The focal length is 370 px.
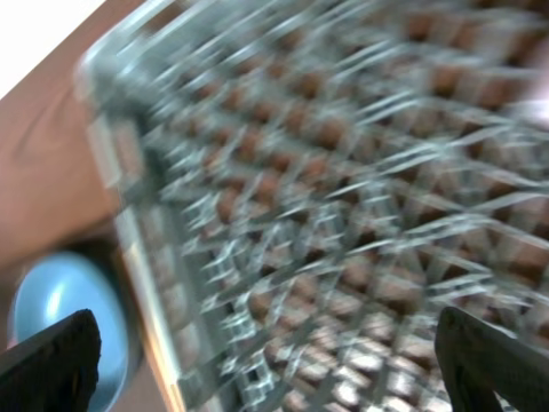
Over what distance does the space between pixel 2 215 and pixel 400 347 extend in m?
0.594

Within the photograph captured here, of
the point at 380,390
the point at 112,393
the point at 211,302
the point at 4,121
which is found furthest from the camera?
the point at 4,121

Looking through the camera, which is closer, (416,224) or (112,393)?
(416,224)

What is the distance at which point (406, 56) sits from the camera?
325 millimetres

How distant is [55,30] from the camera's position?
1.523ft

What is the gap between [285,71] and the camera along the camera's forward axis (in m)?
0.366

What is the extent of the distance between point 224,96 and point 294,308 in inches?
9.08

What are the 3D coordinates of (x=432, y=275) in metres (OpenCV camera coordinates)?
(0.134, 0.059, 0.321)

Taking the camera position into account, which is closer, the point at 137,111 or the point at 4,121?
the point at 137,111

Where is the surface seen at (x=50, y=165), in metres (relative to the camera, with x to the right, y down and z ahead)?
(-0.320, -0.058, 0.514)

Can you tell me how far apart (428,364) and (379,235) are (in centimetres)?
12.0

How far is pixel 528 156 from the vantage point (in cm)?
29.3

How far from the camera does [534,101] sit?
0.289 meters

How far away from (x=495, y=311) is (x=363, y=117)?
0.196m

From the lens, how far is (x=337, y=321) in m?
0.359

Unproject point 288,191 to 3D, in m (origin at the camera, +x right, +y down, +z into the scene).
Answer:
(0.014, -0.014, 0.370)

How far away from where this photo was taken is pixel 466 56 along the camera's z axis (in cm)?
30.9

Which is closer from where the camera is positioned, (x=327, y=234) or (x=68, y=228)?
(x=327, y=234)

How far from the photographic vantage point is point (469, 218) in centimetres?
30.8

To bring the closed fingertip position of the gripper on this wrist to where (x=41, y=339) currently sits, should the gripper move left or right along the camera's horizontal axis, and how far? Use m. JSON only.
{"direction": "left", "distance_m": 0.043}

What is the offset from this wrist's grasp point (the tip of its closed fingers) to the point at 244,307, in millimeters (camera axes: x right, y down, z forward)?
(-28, 73, 297)

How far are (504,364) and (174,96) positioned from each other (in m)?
0.405

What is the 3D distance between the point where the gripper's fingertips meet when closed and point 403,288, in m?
0.267

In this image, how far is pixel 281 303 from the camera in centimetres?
37.7

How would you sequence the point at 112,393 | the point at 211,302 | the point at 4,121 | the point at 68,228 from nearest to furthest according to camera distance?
the point at 211,302 < the point at 112,393 < the point at 68,228 < the point at 4,121

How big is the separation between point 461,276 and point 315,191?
14.4 centimetres

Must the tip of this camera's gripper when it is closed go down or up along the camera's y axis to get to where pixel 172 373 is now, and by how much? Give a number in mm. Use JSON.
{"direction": "down", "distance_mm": 113}
